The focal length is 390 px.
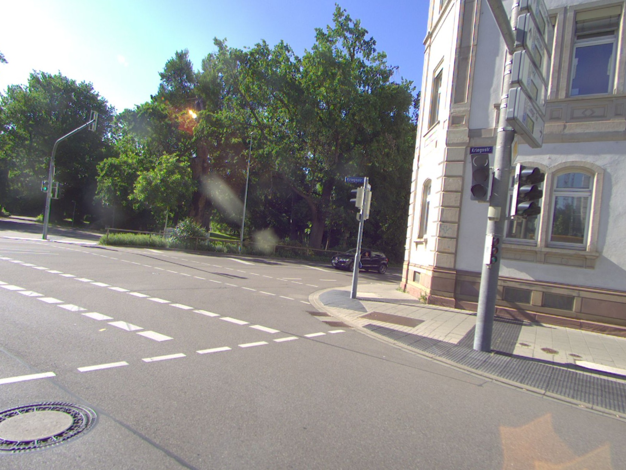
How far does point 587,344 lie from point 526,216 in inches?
134

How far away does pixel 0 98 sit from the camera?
4934 centimetres

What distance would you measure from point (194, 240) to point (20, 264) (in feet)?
48.3

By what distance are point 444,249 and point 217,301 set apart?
645cm

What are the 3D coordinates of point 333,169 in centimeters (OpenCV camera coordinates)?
(167, -520, 3182)

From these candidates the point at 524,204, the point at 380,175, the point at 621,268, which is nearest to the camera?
the point at 524,204

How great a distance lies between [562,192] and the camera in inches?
389

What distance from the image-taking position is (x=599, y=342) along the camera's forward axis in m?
8.17

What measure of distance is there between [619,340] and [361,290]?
24.3ft

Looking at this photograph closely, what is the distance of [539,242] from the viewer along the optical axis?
1002 centimetres

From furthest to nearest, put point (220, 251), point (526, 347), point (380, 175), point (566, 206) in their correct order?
point (380, 175) → point (220, 251) → point (566, 206) → point (526, 347)

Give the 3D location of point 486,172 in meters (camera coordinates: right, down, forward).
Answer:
(3.05, -1.05, 6.83)

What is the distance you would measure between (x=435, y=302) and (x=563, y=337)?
3330 millimetres

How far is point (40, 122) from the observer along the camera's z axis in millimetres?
45925

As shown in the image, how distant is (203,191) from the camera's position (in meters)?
33.1

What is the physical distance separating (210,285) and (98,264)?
4417 mm

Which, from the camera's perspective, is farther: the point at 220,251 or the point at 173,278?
the point at 220,251

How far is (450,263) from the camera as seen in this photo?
35.8ft

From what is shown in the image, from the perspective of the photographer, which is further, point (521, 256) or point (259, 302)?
point (521, 256)

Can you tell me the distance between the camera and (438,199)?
37.6ft

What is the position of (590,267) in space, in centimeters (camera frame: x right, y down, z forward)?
(668, 76, 933)

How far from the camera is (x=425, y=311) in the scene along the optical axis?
9943 millimetres
